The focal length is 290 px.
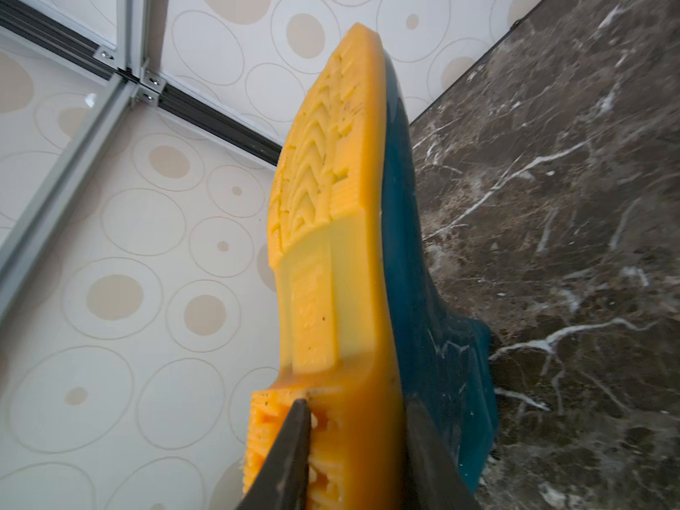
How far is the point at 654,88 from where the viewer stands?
8.60 inches

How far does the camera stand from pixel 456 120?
0.405m

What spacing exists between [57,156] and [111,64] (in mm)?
161

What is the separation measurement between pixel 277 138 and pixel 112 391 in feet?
1.549

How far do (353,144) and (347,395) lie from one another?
86 mm

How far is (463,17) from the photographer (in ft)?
1.285

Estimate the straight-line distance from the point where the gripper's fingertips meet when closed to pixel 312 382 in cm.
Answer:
1.8

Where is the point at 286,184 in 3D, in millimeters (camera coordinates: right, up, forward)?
(-27, 34, 150)

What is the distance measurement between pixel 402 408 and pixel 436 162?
387 millimetres

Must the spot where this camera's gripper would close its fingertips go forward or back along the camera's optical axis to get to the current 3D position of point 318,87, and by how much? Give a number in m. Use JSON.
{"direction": "forward", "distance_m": 0.059}

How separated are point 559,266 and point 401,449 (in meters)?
0.239

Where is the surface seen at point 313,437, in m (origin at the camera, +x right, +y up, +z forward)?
(-0.008, -0.052, 0.087)

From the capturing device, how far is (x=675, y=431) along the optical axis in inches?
6.42

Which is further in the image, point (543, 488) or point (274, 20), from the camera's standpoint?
point (274, 20)

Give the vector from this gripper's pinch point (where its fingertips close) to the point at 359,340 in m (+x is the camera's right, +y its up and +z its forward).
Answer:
(0.001, 0.023, 0.001)

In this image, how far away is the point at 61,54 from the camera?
0.443 m

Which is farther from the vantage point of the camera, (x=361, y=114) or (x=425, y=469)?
(x=361, y=114)

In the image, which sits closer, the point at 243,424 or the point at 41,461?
the point at 41,461

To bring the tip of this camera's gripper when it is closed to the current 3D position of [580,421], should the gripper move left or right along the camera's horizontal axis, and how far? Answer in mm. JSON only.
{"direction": "right", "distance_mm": 173}

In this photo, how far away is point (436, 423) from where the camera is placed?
0.124m

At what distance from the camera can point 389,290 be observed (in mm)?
104

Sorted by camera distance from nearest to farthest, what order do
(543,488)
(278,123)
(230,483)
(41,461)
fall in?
(543,488), (41,461), (230,483), (278,123)

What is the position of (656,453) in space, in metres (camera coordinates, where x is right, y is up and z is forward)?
(0.198, -0.116, 0.167)

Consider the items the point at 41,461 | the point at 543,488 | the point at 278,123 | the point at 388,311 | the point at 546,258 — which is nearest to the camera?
the point at 388,311

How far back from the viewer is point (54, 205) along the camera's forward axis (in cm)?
37.1

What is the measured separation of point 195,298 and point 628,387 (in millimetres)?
495

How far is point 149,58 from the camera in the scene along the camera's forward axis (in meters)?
0.472
